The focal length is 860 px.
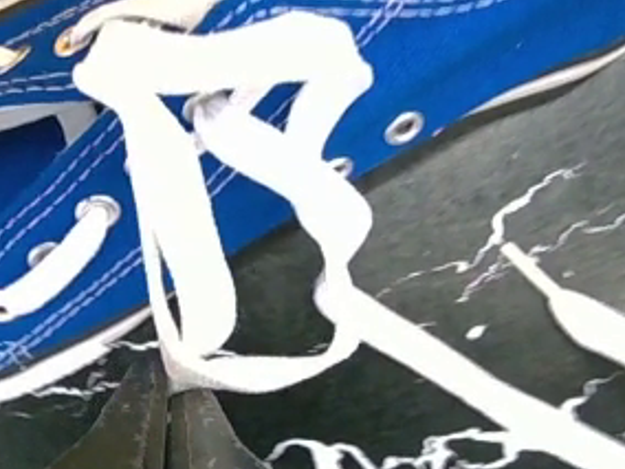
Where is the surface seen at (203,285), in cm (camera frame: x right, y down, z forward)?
(-1.8, 0.8, 13.6)

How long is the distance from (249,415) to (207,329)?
101 millimetres

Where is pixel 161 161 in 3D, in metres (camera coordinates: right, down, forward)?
(-0.026, -0.012, 0.143)

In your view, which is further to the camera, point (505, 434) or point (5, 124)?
point (505, 434)

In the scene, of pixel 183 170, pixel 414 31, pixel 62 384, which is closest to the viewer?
pixel 183 170

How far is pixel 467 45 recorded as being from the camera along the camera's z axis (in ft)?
0.58

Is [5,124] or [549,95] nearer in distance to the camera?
[5,124]

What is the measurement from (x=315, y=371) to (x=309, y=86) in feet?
0.31

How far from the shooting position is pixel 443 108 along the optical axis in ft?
0.63

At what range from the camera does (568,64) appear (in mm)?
204

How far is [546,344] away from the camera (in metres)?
0.23

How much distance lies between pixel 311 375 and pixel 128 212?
7.6 cm

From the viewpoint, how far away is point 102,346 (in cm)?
21.2

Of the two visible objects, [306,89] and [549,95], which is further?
[549,95]

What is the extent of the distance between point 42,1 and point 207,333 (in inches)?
3.83

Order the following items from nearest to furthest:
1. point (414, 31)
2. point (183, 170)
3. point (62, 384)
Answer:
point (183, 170), point (414, 31), point (62, 384)

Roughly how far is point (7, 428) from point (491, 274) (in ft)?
0.45

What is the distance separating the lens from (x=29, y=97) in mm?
180

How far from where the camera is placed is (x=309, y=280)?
229 millimetres

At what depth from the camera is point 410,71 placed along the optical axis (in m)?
0.18

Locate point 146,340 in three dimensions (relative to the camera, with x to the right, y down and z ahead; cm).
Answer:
(-4.5, 2.9, 22.9)

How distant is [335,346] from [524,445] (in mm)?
55

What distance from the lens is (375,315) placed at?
22.9cm
